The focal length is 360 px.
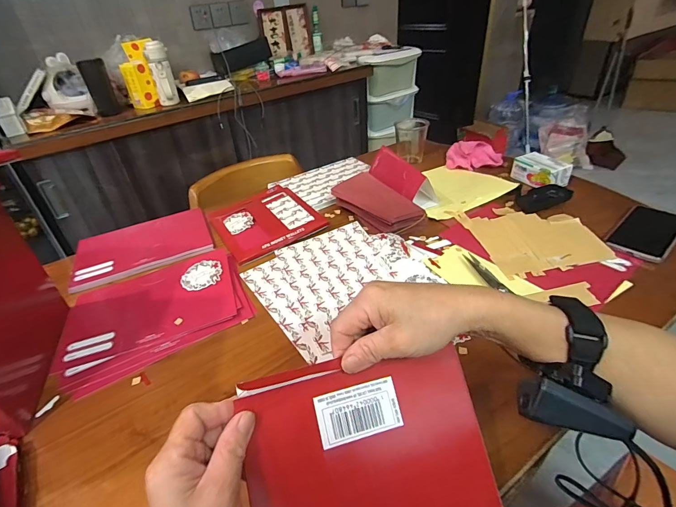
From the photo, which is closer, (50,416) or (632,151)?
(50,416)

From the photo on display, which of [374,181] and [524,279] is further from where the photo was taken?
[374,181]

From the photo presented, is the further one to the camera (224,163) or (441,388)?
(224,163)

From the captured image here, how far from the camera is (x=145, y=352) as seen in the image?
1.642 ft

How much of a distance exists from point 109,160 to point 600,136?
237.9cm

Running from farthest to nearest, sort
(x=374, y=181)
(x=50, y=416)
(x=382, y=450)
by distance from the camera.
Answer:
(x=374, y=181)
(x=50, y=416)
(x=382, y=450)

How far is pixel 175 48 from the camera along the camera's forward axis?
1.39m

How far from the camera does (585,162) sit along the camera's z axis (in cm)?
200.0

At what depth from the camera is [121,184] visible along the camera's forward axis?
3.971 ft

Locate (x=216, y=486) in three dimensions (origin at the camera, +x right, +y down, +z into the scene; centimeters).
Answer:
(-8.3, 15.6, 24.6)

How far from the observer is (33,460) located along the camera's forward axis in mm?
391

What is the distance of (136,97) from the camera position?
1181 millimetres

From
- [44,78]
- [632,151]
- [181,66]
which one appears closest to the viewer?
[44,78]

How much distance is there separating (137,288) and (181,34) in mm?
1253

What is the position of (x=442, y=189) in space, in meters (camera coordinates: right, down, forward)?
(0.231, -0.146, 0.815)

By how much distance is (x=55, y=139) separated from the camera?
1060mm

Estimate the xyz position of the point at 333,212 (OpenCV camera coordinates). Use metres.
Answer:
(-0.011, -0.091, 0.768)

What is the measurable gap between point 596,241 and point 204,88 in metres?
1.26

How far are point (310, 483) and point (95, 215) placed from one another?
4.229 ft

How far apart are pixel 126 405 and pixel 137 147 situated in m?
1.03

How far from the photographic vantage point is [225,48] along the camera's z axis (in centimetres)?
139.0

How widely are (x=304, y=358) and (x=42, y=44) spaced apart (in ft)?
4.84

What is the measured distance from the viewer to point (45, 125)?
3.445 ft
